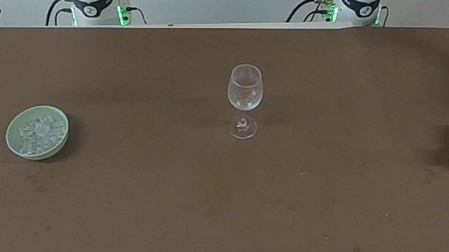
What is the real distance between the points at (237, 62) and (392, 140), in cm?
44.4
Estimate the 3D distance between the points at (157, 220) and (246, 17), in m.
1.341
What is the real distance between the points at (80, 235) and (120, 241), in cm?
8.4
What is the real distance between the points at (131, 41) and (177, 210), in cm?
52.9
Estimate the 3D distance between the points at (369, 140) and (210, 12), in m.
1.187
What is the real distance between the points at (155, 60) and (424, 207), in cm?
75.3
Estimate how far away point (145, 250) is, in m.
0.870
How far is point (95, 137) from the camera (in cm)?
102.5
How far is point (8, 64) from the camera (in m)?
1.149
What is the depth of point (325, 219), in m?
0.918
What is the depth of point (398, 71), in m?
1.156
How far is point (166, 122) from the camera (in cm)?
105.3
